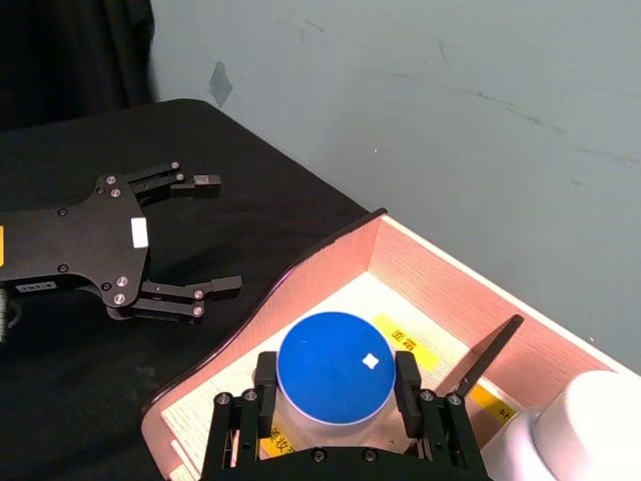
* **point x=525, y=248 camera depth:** 15.0 inches
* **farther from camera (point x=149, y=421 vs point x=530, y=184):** point x=530, y=184
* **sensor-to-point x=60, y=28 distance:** 28.0 inches
